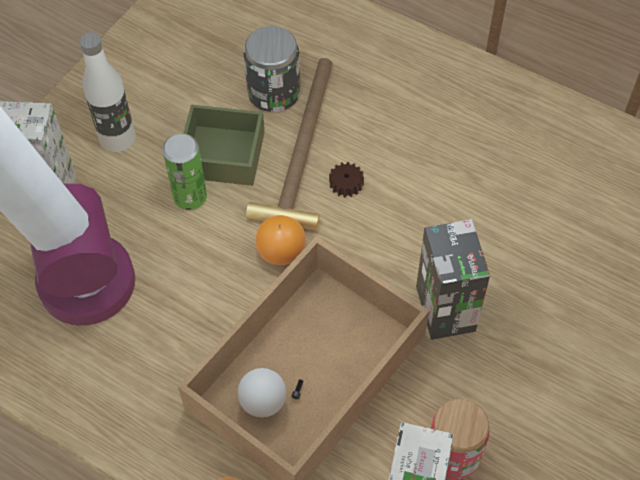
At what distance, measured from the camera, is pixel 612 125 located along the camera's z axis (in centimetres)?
173.2

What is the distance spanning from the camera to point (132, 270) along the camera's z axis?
1.560 m

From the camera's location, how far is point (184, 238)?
162.5 cm

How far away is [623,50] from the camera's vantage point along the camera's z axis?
2.653 metres

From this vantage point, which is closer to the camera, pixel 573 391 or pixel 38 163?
pixel 38 163

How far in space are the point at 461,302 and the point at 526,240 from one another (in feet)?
0.745

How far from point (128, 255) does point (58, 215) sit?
0.721ft

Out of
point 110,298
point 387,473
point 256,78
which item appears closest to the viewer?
point 387,473

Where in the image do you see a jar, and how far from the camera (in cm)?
(464, 436), 133.7 cm

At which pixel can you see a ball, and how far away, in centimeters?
(262,392), 141.8 centimeters

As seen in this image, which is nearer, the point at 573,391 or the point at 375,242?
the point at 573,391

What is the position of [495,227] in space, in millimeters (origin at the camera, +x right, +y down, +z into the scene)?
(270, -19, 1631)

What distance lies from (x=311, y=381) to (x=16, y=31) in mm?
1607

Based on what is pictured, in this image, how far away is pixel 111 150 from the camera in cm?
171.0

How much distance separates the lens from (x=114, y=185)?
1678 mm

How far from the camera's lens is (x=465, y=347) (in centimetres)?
152.4

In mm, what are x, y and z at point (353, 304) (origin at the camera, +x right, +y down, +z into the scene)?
(49, 95, 1559)

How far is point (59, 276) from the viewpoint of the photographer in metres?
1.436

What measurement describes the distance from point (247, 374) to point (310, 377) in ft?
0.335
